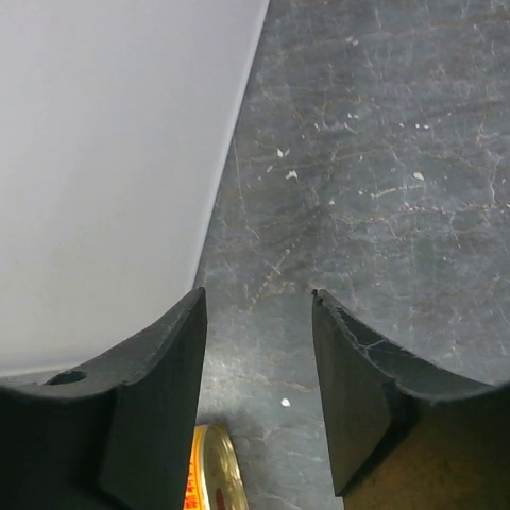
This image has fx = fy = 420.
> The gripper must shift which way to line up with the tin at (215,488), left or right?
left
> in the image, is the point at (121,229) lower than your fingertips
no
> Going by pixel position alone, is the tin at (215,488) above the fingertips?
no
